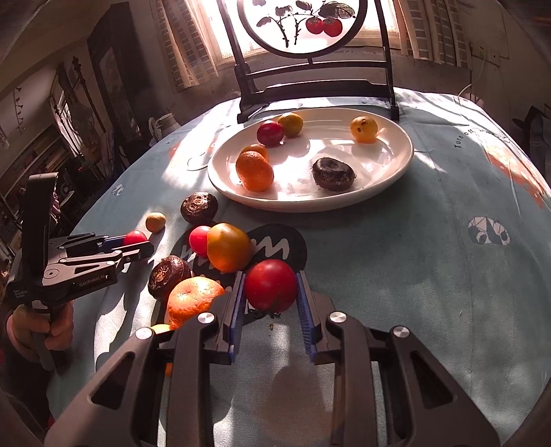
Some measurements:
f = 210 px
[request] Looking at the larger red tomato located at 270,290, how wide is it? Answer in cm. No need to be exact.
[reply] 3 centimetres
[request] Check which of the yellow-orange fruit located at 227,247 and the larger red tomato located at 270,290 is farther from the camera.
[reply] the yellow-orange fruit
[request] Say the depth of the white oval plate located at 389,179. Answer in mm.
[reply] 155 millimetres
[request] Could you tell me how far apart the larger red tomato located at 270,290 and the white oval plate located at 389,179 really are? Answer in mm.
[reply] 131 millimetres
